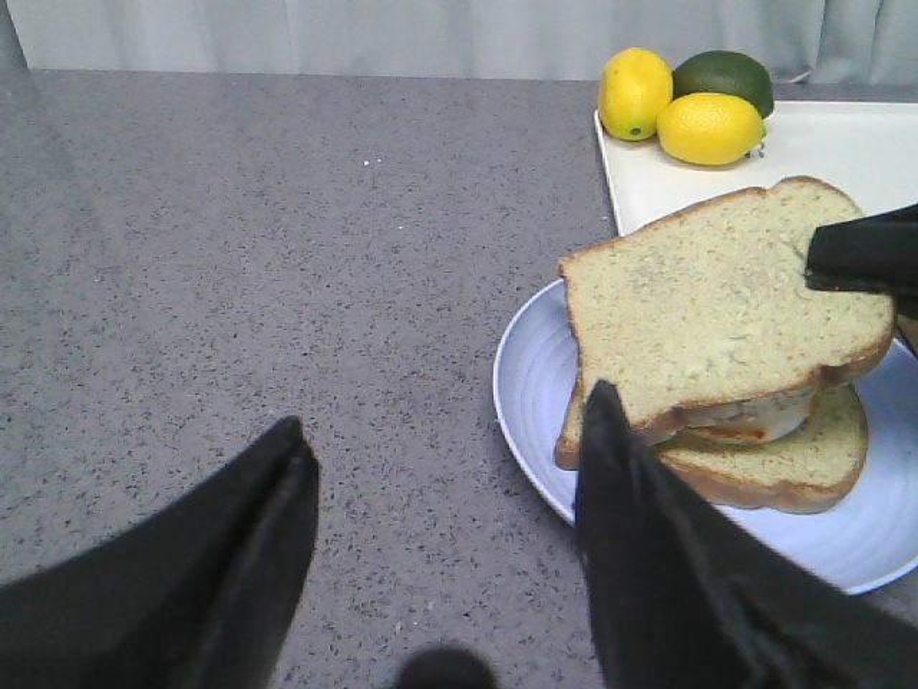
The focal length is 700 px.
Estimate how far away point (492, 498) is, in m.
0.340
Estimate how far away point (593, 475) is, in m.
0.116
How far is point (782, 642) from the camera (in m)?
0.066
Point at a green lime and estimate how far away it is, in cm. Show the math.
Position in the image: (732, 72)
Edges: (675, 68), (772, 89)
Size in pixels = √((772 - 675)² + (89 - 68)²) = 99 px
Physical size ≈ 7.8 cm
Depth = focal length × physical size / size in pixels = 700 × 7.8 / 99 = 55.2 cm
